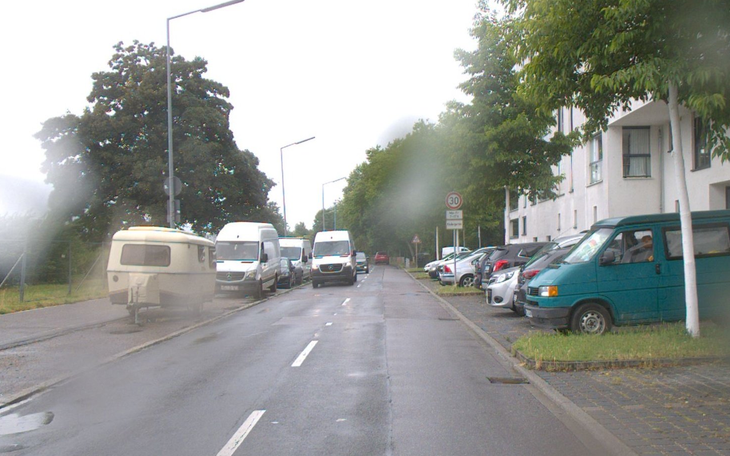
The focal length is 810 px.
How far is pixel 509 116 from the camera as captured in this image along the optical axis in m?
28.0

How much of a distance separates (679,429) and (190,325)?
14141 mm

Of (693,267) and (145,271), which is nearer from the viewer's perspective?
(693,267)

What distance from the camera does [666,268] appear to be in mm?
12651

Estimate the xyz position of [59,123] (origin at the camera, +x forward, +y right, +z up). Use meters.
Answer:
(61.70, -22.83, 7.43)

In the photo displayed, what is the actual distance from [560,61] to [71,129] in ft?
186

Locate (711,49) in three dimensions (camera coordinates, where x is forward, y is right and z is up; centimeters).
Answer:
(1059, 461, 226)

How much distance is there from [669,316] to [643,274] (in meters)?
0.76

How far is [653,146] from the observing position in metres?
35.7

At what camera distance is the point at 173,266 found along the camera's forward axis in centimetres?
1952

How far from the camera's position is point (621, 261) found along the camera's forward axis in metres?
12.7

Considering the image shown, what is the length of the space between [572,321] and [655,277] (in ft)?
4.81

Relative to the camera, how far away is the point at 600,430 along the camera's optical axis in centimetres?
667

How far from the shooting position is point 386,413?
7.43 meters

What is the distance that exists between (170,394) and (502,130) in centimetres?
2059

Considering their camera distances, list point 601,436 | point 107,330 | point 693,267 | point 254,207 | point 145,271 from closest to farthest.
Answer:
point 601,436 → point 693,267 → point 107,330 → point 145,271 → point 254,207

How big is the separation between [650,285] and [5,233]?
31.7 m

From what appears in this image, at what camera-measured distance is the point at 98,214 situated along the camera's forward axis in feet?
209

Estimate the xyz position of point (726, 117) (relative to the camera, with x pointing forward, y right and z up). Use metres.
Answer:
(11.86, 5.41, 1.58)

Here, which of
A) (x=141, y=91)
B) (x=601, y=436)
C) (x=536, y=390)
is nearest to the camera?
(x=601, y=436)

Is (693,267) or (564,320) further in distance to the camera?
(564,320)

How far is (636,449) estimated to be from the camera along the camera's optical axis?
19.7 feet

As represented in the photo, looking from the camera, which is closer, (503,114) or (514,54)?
(514,54)
